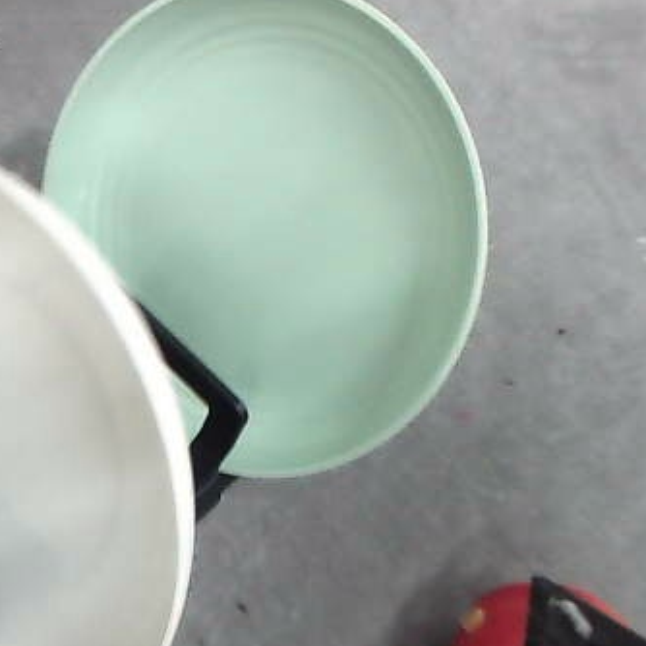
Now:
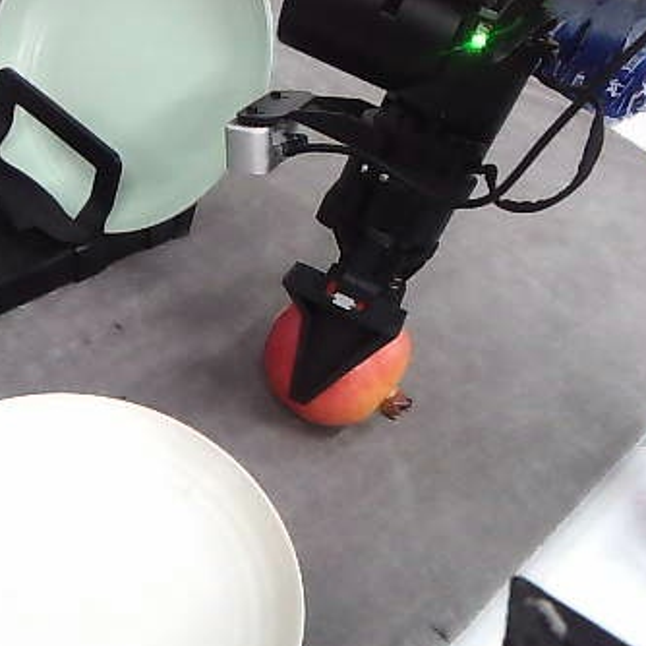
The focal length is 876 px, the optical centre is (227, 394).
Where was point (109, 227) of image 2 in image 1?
[230, 469]
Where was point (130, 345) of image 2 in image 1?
[259, 643]
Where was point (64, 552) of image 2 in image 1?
out of view
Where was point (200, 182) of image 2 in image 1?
[358, 425]
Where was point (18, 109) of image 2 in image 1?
hidden
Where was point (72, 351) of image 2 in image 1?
out of view
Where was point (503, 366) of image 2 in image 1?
out of view
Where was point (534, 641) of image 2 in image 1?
on the gripper
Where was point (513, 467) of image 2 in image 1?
out of view
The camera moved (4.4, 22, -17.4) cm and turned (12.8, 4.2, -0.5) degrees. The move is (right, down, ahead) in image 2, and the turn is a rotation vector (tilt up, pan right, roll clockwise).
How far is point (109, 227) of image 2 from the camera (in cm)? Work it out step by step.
Match in image 1: (230, 469)
Lens distortion: small
Corrected for the turn = (230, 469) rotated by (-12.8, -4.2, 0.5) degrees = (162, 674)
Shift in y = 674 - 227 = 447 px
Pixels from centre = 674 - 394 = 280 px
Depth = (focal length * move down - pixels from centre * move ahead) / shift = (876 * 22 - 280 * (-17.4)) / 447 = (19272 - (-4872)) / 447 = 24144 / 447 = 54.0 cm
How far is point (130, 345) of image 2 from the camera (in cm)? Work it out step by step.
Match in image 1: (259, 643)
Lens distortion: small
Corrected for the turn = (259, 643) rotated by (-12.8, -4.2, 0.5) degrees = (191, 873)
Shift in y = 873 - 345 = 528 px
Pixels from centre = 873 - 394 = 479 px
Depth = (focal length * move down - pixels from centre * move ahead) / shift = (876 * 22 - 479 * (-17.4)) / 528 = (19272 - (-8334.6)) / 528 = 27606.6 / 528 = 52.3 cm
